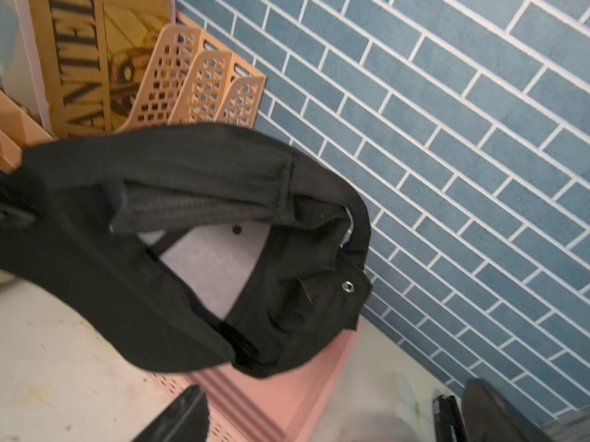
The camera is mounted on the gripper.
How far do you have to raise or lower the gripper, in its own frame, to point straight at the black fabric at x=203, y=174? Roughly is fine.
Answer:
4 centimetres up
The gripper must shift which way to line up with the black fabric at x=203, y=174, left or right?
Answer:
left
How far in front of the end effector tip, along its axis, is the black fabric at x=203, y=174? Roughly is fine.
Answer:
8 centimetres
